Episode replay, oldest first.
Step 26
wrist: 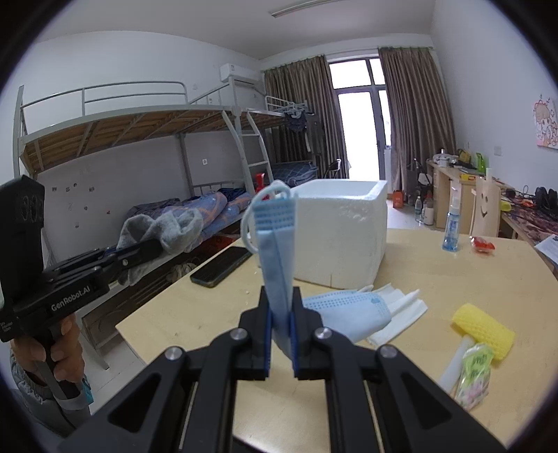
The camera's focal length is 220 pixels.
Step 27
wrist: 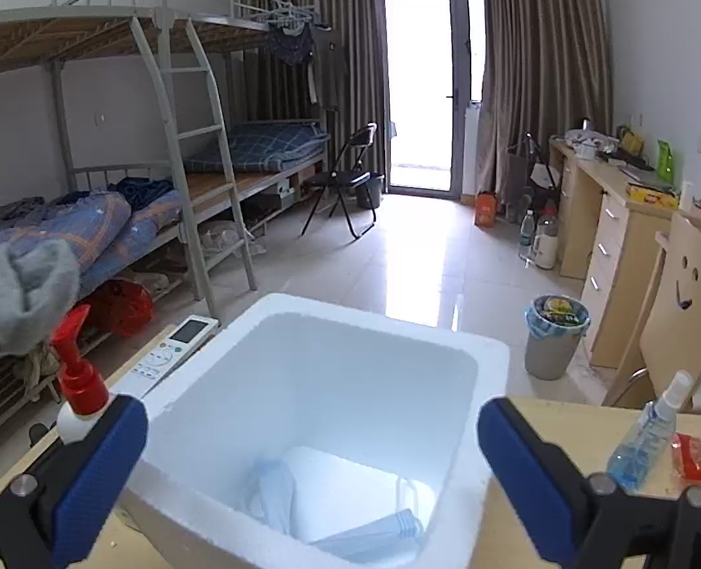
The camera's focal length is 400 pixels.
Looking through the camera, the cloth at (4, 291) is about 0.090 metres away.
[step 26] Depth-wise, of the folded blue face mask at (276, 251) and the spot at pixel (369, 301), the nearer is the folded blue face mask at (276, 251).
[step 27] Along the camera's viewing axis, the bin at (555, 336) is 1.367 metres out.
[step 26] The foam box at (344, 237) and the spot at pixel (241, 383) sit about 0.250 metres from each other.
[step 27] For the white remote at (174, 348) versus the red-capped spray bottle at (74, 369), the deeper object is the white remote.
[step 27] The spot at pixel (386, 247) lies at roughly 2.654 metres from the camera.
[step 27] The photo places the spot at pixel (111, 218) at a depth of 1.299 metres.
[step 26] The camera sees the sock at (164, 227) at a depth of 0.162 metres.
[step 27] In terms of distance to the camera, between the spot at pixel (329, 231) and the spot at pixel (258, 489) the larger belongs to the spot at pixel (329, 231).
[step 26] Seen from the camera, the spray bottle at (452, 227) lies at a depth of 0.371 metres.
